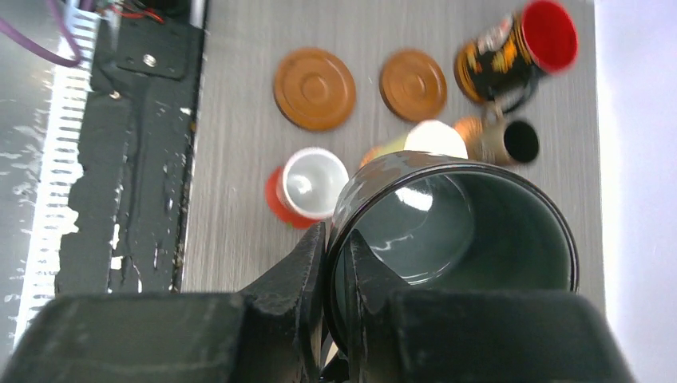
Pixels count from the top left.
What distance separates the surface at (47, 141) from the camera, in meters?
The camera is 0.340 m from the surface at (47, 141).
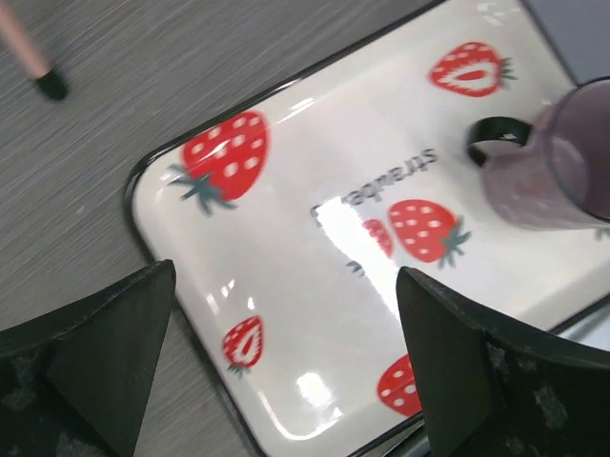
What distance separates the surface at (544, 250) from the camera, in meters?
The camera is 0.326 m from the surface at (544, 250).
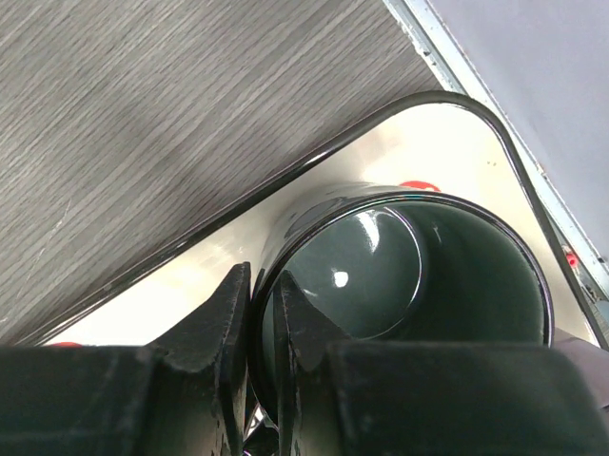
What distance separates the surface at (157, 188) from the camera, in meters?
The camera is 0.191 m from the surface at (157, 188).
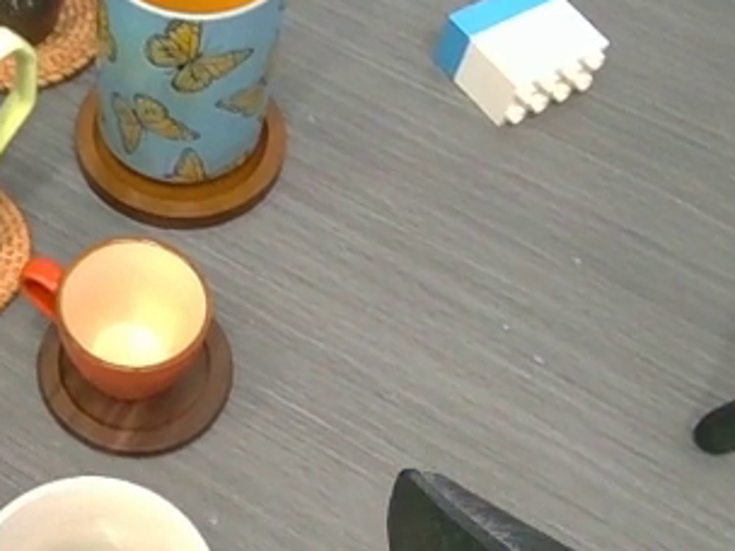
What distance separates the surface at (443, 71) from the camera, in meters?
The camera is 0.619 m from the surface at (443, 71).
